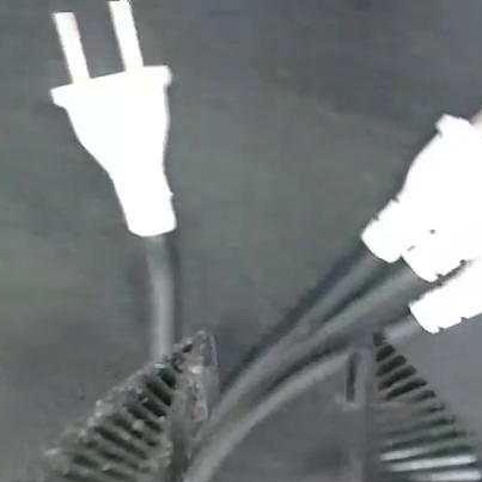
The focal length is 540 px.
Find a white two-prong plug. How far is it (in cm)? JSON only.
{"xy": [116, 110], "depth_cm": 13.2}
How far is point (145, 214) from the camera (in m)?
0.14
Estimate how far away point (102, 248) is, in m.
0.15
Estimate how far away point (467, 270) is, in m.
0.16
